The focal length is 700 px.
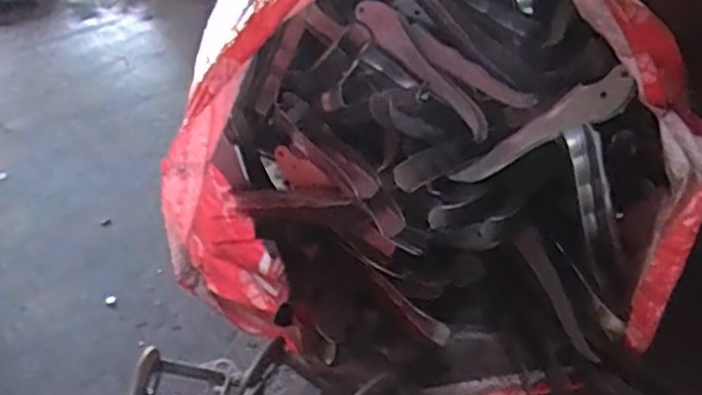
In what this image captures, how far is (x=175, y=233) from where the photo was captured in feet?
1.223

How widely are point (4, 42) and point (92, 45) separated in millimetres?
161

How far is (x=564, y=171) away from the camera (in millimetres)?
449

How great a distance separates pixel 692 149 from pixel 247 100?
1.022 ft

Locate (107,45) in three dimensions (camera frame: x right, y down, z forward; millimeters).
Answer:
(-339, -211, 973)

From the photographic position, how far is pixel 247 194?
512 millimetres

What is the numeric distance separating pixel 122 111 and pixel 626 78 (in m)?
0.584

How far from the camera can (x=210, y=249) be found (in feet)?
1.564

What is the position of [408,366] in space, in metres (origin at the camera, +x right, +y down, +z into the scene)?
(0.036, 0.105, 0.434)

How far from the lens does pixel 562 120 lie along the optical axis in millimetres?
420

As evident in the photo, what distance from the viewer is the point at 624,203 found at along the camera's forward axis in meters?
0.493

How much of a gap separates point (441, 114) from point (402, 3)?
0.299 ft

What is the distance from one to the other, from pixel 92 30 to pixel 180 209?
76.3 cm

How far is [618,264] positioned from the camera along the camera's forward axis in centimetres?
48.1

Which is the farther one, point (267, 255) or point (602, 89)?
point (267, 255)

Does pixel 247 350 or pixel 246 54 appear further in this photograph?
pixel 247 350

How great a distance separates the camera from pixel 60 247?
60.8 cm

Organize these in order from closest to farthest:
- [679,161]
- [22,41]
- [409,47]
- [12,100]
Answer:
1. [679,161]
2. [409,47]
3. [12,100]
4. [22,41]

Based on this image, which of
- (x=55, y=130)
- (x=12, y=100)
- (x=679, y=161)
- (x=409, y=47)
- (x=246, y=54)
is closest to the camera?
(x=246, y=54)

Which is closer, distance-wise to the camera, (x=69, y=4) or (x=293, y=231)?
(x=293, y=231)

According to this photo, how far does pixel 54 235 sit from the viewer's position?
62.5cm

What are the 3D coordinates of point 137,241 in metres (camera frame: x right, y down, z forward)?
(-0.184, 0.038, 0.601)

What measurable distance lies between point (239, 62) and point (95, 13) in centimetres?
83.1
